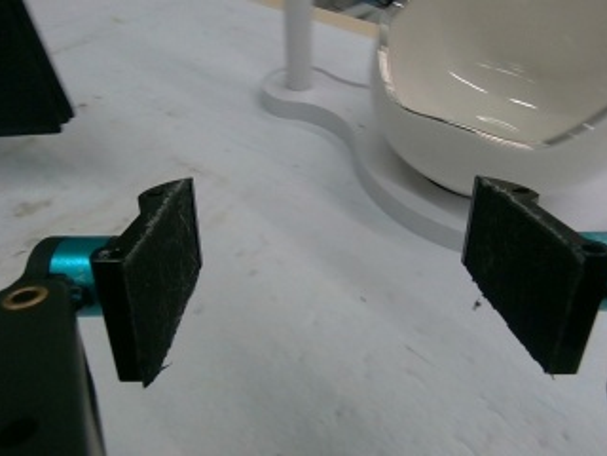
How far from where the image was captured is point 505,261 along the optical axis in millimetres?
96

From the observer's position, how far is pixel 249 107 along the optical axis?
31.9 cm

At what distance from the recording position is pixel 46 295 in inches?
2.72

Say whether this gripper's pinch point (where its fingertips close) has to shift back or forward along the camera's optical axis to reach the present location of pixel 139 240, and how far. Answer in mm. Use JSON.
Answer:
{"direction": "back", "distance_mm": 34}

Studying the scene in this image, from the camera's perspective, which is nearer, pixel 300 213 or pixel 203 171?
pixel 300 213

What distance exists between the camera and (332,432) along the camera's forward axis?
6.32 inches

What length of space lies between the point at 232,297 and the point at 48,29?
412 millimetres

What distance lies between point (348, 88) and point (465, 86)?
0.09 metres

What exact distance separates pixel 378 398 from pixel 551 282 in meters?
0.11

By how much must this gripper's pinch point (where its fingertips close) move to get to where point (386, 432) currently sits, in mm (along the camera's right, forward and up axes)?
(24, 48, -73)

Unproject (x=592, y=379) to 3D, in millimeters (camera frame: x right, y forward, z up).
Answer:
(122, 174, -64)

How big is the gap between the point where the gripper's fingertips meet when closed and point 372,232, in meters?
0.12

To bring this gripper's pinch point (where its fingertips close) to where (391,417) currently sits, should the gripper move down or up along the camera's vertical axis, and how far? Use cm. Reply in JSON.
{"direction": "down", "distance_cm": 6.9}

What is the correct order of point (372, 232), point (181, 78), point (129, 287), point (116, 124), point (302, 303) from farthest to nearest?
point (181, 78)
point (116, 124)
point (372, 232)
point (302, 303)
point (129, 287)

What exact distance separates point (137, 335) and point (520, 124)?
0.812ft

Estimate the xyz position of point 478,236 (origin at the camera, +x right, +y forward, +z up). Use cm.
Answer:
(4.7, 11.0, -0.2)

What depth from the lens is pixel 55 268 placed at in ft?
0.26

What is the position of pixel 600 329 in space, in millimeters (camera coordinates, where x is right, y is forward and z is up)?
(136, 189, -47)

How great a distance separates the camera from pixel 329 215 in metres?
0.24

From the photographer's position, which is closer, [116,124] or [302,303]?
[302,303]

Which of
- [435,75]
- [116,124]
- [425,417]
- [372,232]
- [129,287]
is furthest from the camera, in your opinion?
[116,124]

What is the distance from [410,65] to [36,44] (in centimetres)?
19.6

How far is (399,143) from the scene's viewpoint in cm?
20.7

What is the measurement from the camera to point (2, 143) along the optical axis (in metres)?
0.29

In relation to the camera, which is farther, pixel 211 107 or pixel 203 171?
pixel 211 107

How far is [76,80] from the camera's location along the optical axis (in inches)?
13.97

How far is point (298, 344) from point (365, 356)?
3.0 centimetres
